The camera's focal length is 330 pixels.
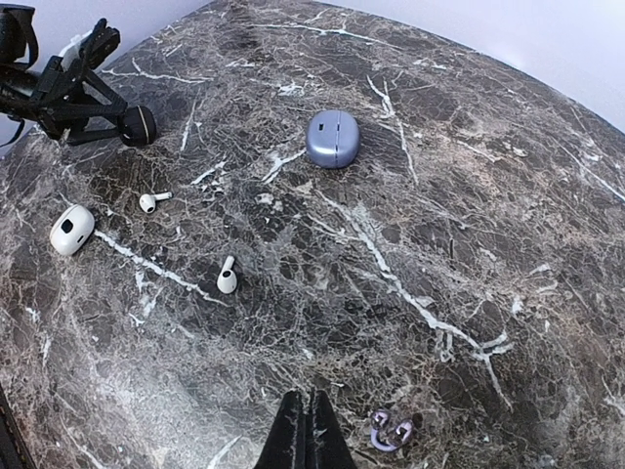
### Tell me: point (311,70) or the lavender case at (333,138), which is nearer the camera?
The lavender case at (333,138).

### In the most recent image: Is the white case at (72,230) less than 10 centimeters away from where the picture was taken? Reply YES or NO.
NO.

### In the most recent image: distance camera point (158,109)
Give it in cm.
38.5 centimeters.

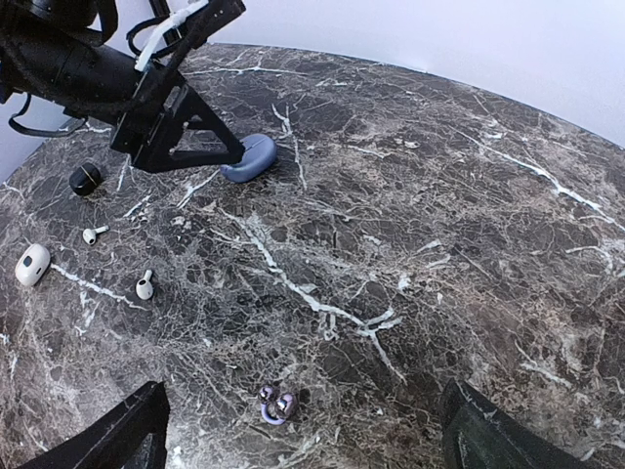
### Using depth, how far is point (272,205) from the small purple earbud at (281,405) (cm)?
18.3 centimeters.

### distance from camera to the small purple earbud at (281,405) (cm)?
19.6 centimeters.

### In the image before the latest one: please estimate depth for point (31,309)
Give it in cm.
26.0 centimeters.

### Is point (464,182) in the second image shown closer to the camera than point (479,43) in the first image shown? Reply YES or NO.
YES.

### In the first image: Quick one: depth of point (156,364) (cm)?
22.4 centimeters.

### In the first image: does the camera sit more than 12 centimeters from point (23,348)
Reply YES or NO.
YES.

